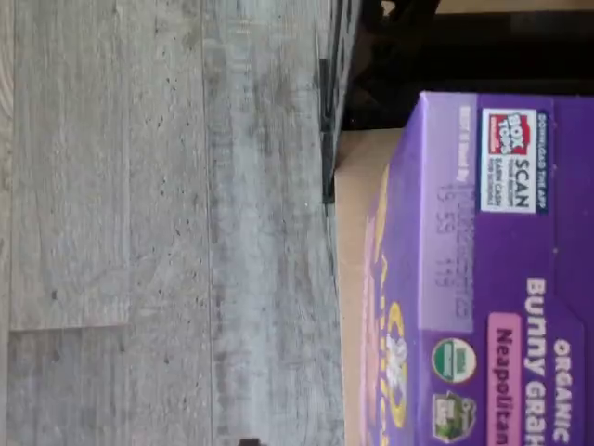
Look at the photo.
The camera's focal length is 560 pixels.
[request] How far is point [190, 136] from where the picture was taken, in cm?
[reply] 42
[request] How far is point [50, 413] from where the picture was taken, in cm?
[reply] 39
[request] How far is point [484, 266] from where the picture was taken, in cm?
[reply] 13
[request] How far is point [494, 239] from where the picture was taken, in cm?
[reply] 13
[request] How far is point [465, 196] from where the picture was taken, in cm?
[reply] 13
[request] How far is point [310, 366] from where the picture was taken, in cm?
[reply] 40
